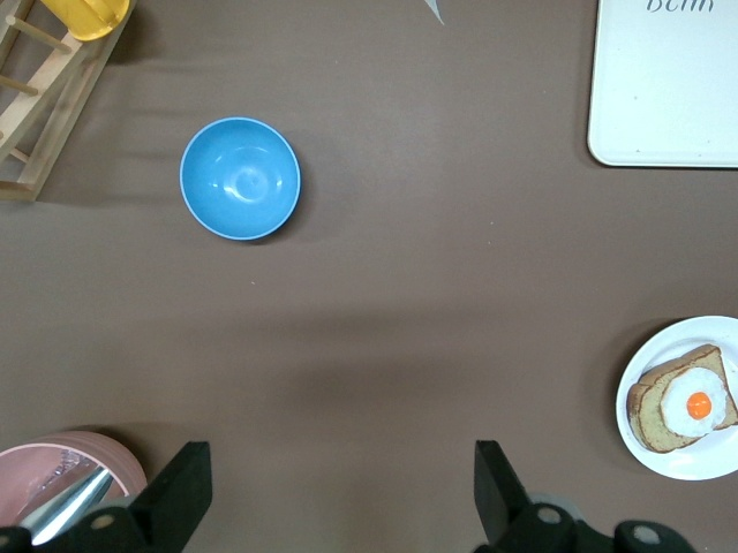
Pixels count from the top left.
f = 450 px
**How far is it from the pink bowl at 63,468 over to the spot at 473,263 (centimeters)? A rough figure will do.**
58 cm.

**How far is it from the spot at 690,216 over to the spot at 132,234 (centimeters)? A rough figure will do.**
70 cm.

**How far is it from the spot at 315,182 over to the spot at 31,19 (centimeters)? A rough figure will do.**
37 cm.

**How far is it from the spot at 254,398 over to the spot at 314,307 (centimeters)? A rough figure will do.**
15 cm.

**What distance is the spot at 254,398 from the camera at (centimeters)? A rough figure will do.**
58 cm.

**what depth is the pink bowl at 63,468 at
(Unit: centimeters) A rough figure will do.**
56 cm.

